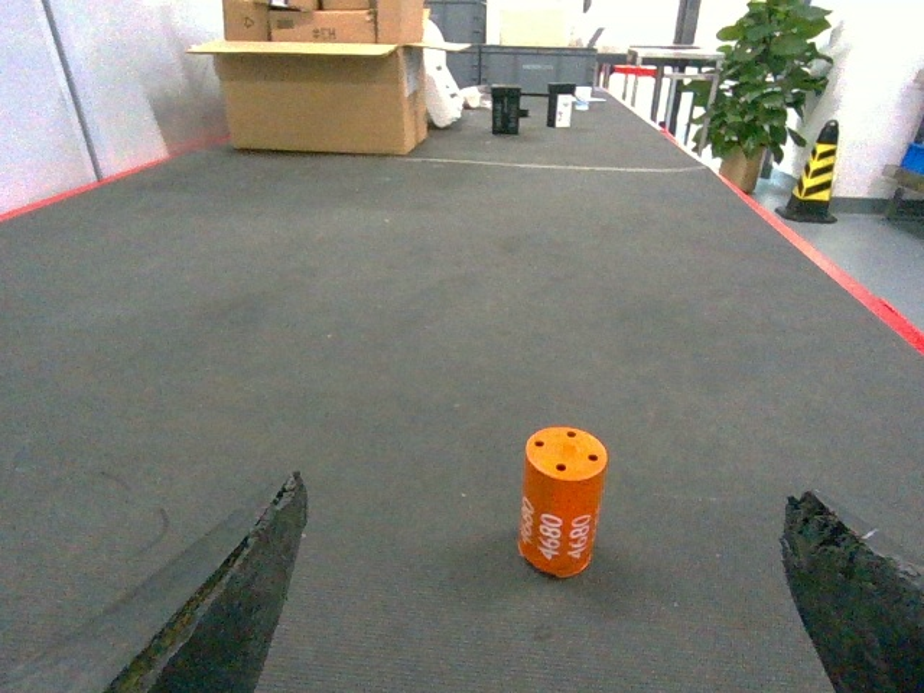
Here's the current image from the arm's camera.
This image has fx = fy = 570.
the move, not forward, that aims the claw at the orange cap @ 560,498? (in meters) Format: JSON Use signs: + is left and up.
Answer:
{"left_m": -0.036, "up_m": -0.148}
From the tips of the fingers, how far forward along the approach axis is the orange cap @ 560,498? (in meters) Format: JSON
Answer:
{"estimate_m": 0.152}
